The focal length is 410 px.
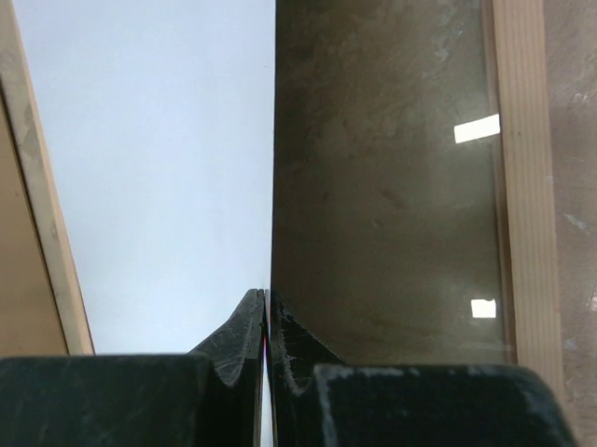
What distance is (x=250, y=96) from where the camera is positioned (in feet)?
0.708

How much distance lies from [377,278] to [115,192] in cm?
20.6

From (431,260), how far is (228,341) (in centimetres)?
13.3

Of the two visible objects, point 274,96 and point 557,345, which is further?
point 274,96

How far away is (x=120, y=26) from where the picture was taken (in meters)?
0.252

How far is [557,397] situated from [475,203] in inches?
3.59

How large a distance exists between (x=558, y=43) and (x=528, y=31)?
12mm

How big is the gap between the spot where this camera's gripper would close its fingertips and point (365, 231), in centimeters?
8.2

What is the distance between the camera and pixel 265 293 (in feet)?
0.448

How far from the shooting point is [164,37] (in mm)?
238

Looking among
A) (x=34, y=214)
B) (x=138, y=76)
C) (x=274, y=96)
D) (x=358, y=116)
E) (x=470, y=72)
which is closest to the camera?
(x=470, y=72)

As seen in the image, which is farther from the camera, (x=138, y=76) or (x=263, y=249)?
(x=138, y=76)

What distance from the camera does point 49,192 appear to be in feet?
1.140

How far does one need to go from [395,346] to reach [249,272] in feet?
0.304

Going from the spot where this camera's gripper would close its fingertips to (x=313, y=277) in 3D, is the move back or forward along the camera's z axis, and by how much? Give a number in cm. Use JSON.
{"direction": "forward", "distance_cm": 8.3}

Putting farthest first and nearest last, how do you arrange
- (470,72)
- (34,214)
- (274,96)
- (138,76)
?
(34,214)
(138,76)
(274,96)
(470,72)

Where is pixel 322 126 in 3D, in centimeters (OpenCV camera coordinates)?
(1.2, -5.1, 21.3)

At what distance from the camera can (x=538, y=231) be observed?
6.85 inches

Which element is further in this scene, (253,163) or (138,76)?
(138,76)

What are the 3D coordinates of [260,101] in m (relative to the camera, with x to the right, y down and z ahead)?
(-0.020, -0.064, 0.212)

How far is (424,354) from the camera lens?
0.207 m

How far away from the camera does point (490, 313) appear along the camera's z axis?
189mm

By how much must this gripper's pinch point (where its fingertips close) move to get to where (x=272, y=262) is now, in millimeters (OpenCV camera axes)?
(-4, -5, 96)

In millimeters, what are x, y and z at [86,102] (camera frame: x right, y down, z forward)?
(-158, -90, 289)

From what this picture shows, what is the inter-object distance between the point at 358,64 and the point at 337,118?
2.7 centimetres

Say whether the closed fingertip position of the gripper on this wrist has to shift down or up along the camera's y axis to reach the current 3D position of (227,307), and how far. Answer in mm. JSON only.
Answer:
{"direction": "down", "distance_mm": 27}

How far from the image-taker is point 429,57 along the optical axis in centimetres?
18.3
